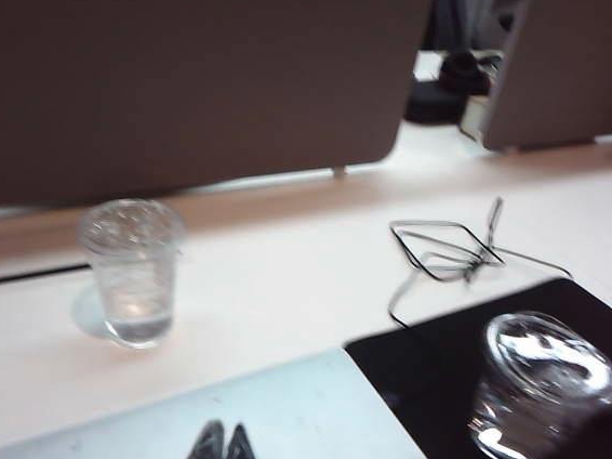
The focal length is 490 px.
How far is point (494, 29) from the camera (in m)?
3.651
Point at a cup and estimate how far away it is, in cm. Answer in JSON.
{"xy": [130, 237], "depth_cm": 43.8}
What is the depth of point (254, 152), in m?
0.735
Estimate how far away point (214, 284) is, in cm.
58.4
